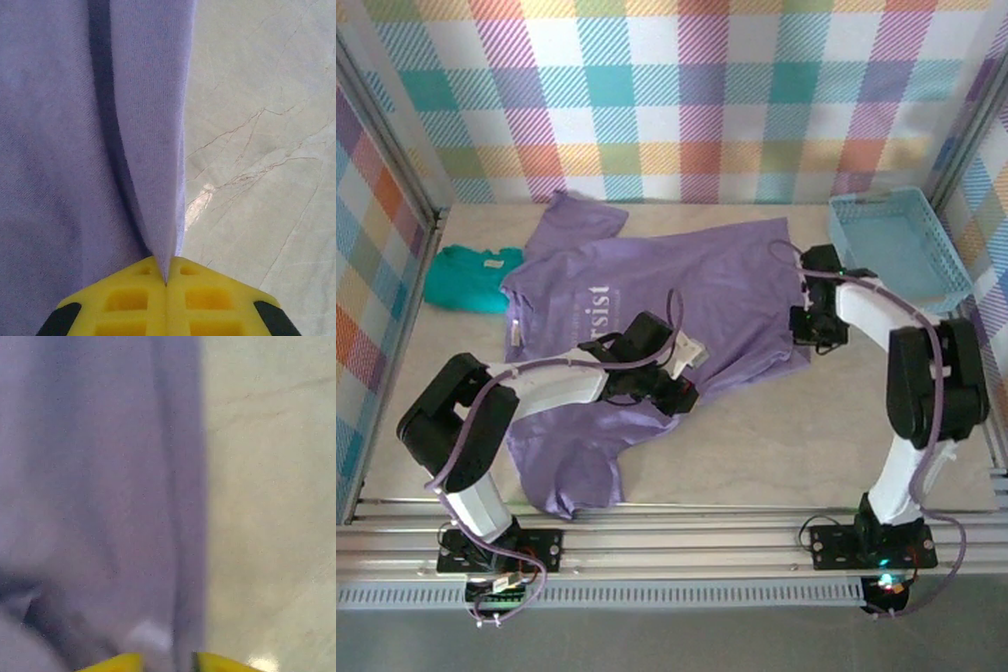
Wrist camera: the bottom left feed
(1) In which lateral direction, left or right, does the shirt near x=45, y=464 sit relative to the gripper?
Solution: left
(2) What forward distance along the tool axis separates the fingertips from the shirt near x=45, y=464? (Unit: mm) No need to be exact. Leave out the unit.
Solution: 43
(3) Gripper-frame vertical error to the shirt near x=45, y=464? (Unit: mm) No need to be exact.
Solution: up: 47
